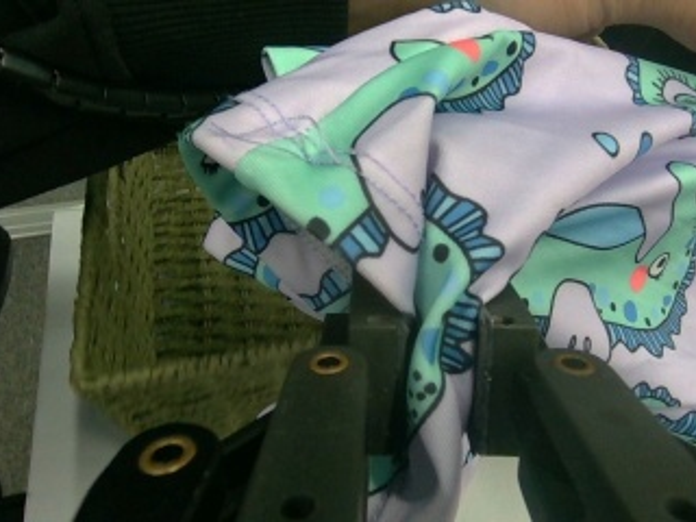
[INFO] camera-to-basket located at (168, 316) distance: 324 millimetres.
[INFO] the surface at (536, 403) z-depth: 67 millimetres.
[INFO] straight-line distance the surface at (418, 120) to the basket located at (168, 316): 280 millimetres.
